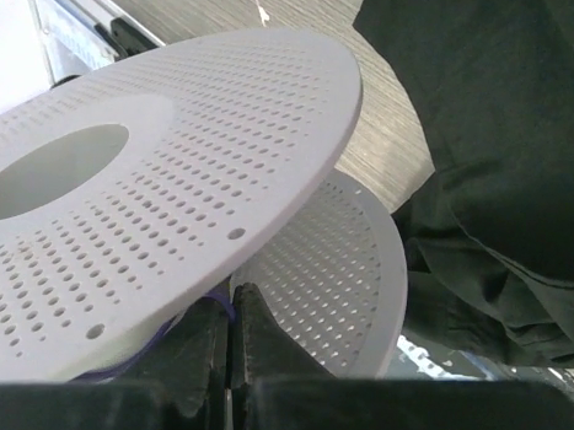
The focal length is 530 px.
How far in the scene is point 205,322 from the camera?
0.100 m

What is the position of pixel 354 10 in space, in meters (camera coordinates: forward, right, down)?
(0.340, 0.042, -0.129)

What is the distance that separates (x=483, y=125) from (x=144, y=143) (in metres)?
0.200

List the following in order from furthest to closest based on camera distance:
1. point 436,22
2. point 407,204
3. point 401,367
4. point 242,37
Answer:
point 401,367
point 407,204
point 436,22
point 242,37

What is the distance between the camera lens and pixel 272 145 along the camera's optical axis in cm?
12.5

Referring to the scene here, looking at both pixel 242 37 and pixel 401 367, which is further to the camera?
pixel 401 367

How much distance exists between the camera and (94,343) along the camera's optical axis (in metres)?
0.088

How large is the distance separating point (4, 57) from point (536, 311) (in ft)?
2.434

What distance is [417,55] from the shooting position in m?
0.318

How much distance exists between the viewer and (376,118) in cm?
37.8

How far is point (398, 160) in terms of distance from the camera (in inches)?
15.12

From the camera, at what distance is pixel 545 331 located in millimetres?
290

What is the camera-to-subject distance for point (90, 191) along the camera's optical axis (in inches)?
5.31

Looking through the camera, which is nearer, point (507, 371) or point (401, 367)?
point (507, 371)

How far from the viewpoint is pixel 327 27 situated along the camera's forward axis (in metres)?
0.364

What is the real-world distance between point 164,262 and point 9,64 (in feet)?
2.543

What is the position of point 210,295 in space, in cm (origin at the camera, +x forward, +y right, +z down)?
(11.4, -1.7, 1.7)

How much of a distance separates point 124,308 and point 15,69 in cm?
78.8

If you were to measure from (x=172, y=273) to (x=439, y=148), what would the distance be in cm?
24.8

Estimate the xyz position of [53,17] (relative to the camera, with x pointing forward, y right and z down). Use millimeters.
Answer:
(661, -301, -254)

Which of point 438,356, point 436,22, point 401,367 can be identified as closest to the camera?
point 436,22

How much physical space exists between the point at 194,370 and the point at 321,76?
0.095 m

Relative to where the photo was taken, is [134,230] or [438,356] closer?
[134,230]
